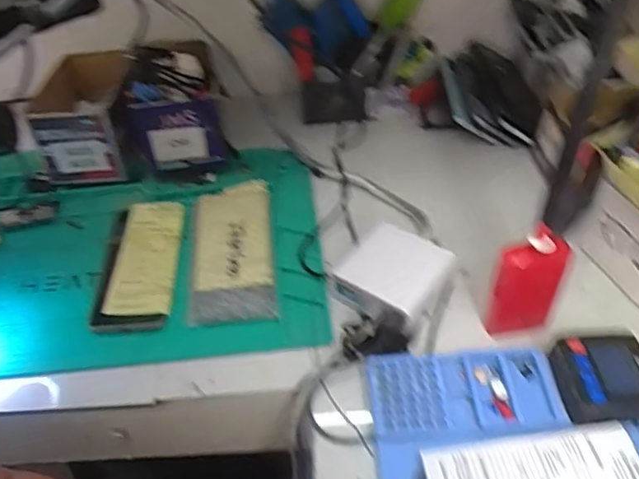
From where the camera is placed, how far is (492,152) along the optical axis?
749 millimetres

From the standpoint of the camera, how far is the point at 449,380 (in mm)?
487

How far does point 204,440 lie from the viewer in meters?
0.562

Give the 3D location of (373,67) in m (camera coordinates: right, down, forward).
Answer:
(0.066, -0.213, 0.717)

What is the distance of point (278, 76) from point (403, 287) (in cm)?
43.2

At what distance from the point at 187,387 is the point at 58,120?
34.4 cm

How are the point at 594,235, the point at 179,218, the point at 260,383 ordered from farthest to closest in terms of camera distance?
1. the point at 179,218
2. the point at 594,235
3. the point at 260,383

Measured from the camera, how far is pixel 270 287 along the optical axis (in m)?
0.567

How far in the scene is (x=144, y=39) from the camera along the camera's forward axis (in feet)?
2.493

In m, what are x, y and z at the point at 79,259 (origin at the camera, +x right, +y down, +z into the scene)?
(-0.261, 0.022, 0.620)

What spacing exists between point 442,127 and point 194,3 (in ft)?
1.136

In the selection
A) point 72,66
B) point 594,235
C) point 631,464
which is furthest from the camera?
point 72,66

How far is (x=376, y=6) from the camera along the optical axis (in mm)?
752

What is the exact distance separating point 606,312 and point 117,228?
1.682ft

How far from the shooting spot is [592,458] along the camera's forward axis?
43.2 centimetres

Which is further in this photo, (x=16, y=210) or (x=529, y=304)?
(x=16, y=210)

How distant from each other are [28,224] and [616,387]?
622mm

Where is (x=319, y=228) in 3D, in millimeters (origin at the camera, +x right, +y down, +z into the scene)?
(-1, -12, 623)

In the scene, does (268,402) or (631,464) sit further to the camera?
(268,402)

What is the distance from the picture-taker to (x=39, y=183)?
71.2 centimetres

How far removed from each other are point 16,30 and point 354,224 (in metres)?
0.374

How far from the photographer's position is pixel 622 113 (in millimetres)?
660

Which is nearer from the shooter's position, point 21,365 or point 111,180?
point 21,365
